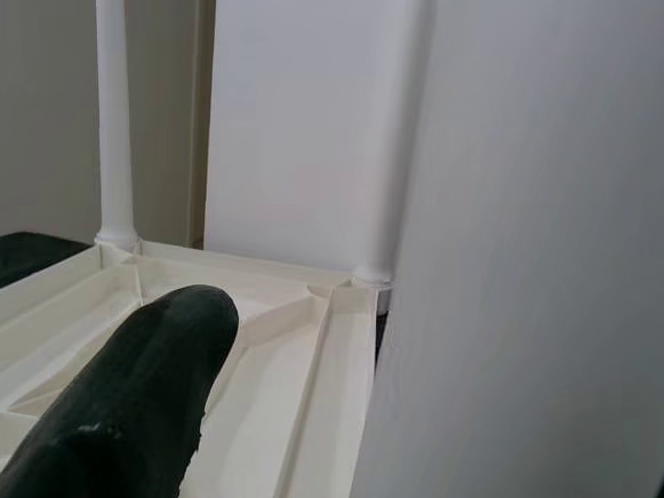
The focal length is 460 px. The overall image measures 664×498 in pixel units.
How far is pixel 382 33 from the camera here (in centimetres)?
52.2

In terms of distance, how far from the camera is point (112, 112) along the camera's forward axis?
1.706 ft

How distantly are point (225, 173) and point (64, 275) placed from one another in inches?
8.81

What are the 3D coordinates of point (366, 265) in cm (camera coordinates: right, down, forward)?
(4.2, 2.0, 56.6)

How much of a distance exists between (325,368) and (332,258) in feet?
0.558

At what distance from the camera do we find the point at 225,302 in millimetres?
95

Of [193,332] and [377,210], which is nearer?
[193,332]

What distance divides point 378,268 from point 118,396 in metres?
0.507

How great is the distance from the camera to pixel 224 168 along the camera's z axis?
601 mm

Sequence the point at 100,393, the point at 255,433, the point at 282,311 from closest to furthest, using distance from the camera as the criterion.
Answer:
the point at 100,393
the point at 255,433
the point at 282,311

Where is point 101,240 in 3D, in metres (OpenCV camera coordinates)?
(-0.280, -0.010, 0.558)

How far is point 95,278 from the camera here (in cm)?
53.3

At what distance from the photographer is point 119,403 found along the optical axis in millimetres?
62

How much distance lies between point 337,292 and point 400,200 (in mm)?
138

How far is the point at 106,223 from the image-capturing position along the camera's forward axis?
56.1 cm

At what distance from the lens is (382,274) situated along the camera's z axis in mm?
561

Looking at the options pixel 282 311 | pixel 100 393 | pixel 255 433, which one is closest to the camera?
pixel 100 393

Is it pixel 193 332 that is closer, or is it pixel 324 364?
pixel 193 332

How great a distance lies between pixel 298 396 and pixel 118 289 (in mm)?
272

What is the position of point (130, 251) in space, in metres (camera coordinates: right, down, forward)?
(-0.249, 0.003, 0.570)

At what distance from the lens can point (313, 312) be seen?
1.753 ft

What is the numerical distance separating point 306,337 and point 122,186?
11.41 inches
